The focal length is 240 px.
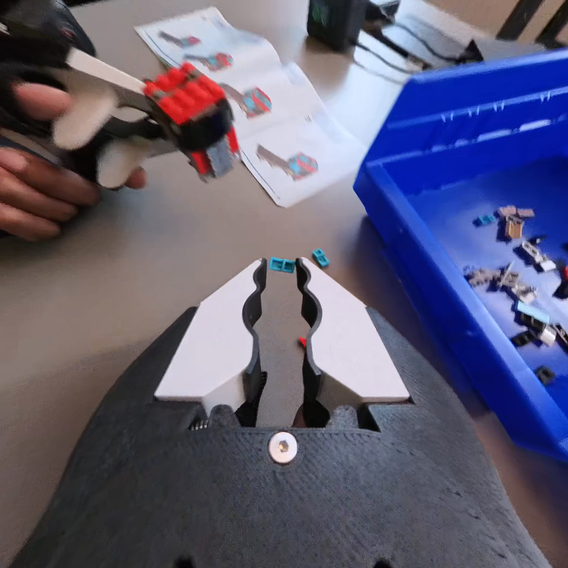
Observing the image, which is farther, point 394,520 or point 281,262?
point 281,262

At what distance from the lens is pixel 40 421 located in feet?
0.500

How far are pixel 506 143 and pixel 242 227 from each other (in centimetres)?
25.4

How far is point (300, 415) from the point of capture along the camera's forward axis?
0.528 ft

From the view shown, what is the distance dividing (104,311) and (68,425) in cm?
7.6

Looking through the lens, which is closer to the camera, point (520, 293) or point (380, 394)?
point (380, 394)

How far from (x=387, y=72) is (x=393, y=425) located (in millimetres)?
443

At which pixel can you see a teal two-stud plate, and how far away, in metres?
[282, 264], 0.154 metres

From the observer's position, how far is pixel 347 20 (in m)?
0.313

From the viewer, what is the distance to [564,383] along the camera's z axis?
172mm

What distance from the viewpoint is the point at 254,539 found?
1.54 inches

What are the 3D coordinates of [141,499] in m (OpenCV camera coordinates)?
(-0.026, 0.039, 0.043)

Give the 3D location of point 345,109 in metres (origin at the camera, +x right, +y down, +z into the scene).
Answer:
(0.076, -0.215, 0.294)

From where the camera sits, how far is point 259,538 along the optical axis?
3.9cm

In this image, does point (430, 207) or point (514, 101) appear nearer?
point (514, 101)

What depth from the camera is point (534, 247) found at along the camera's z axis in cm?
22.0

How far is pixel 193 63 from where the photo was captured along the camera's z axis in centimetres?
28.9
